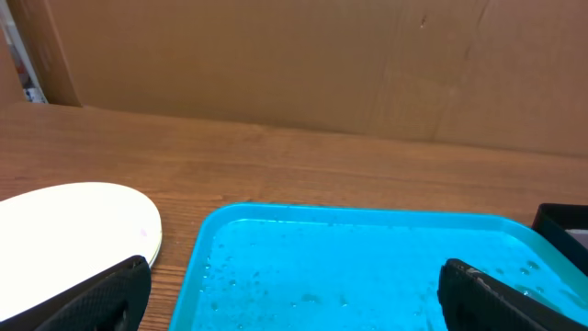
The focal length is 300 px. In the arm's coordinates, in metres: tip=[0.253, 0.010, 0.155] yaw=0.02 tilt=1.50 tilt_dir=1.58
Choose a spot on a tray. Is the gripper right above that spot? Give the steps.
Tray: pixel (299, 267)
Spot straight below the gripper: below the image
Offset right in the image ≈ 0.024 m
Offset up in the image ≈ 0.144 m
Image right, in the arm's axes = (cos(yaw), sin(yaw)) = (cos(0.02), sin(0.02)) = (1.000, 0.020)
Image up, in the arm's axes = (-sin(yaw), cos(yaw)) = (-0.020, 1.000)
Move = offset right · image right + offset up · image up = 0.024 · (1.000, 0.020) + 0.144 · (-0.020, 1.000) = (0.021, 0.144) m
Goal = tip + move = (0.253, 0.010) + (0.021, 0.144) = (0.274, 0.154) m
Length of the move = √(0.021² + 0.144²) = 0.146 m
Lined up (within 0.02 m)? 0.146 ≥ 0.02, so no
